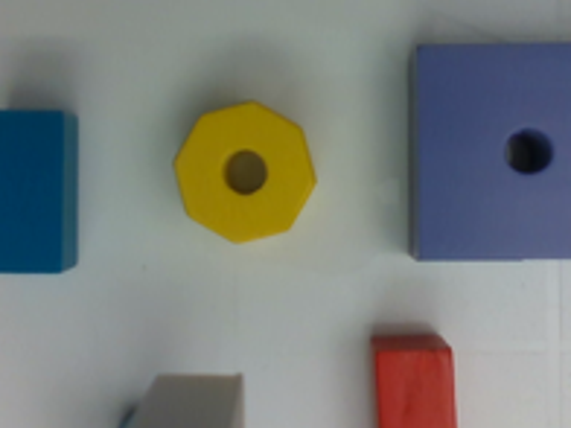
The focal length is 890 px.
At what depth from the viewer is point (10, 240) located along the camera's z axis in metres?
0.33

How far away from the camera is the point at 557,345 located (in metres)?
0.36

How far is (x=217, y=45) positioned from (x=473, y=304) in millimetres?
144

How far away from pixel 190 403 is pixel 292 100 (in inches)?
9.14

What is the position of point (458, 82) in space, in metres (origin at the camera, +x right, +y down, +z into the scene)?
(0.063, -0.047, 0.321)

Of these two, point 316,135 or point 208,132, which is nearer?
point 208,132

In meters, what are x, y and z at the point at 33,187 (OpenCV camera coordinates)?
(-0.093, -0.010, 0.329)

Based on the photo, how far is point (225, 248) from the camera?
0.35 m

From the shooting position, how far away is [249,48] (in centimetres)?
35.0

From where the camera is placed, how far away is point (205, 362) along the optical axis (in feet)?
1.17

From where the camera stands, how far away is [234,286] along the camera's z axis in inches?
14.01

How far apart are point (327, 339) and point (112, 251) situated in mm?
92

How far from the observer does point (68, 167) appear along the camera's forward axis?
0.34 m

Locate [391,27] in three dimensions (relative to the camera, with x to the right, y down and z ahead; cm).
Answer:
(4.2, -7.4, 34.9)

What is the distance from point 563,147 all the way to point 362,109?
0.08m

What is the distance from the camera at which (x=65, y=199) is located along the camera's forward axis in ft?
1.09

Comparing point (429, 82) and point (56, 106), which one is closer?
point (429, 82)

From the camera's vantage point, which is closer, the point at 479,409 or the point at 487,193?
the point at 487,193

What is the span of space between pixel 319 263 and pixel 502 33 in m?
0.12

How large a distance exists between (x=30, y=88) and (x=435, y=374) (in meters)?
0.19

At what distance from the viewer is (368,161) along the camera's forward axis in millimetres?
353
